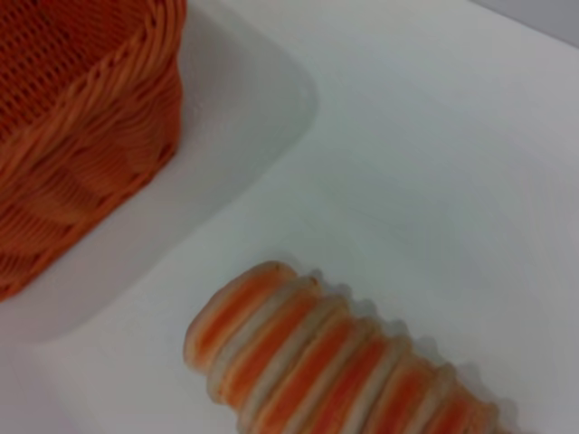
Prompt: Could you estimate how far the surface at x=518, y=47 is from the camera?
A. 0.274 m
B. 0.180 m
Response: A

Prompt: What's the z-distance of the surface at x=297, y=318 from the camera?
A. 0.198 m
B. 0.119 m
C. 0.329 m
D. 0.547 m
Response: A

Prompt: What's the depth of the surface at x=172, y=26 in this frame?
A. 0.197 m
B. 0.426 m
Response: A

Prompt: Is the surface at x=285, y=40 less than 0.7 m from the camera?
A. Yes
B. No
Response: A

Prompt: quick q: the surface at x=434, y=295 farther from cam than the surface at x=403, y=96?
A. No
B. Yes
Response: A

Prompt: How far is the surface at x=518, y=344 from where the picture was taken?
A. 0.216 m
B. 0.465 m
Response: A

